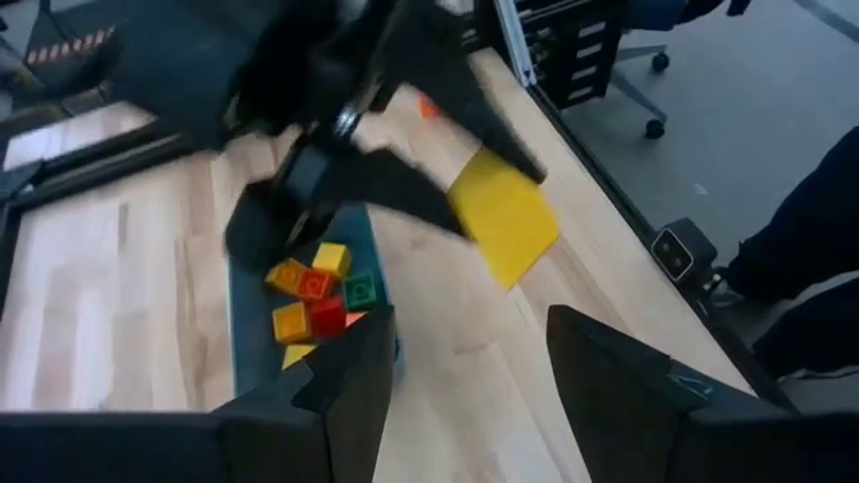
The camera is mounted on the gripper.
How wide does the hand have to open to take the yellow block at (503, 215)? 32 mm
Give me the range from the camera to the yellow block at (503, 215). 159 mm
